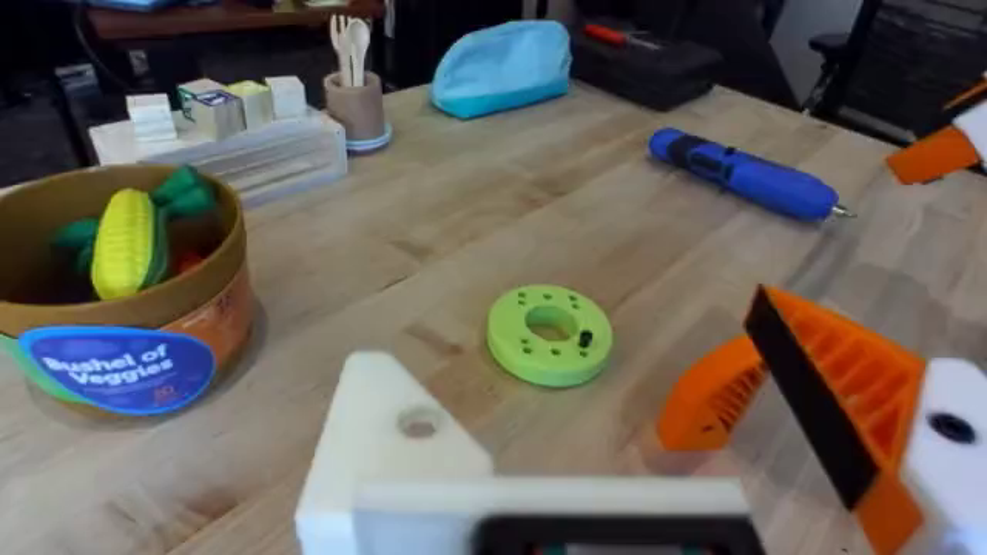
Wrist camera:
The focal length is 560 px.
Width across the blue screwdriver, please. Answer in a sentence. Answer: For the blue screwdriver, the width is 0.045 m.
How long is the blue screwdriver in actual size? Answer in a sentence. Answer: The longest visible dimension of the blue screwdriver is 0.226 m.
